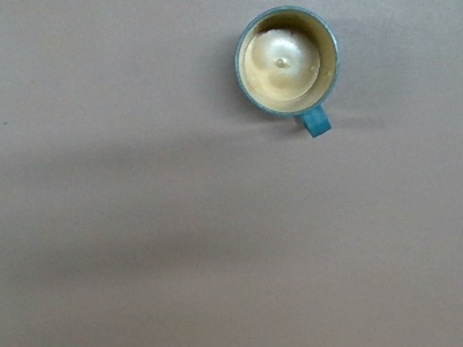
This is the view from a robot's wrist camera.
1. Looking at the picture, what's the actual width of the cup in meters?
0.091 m
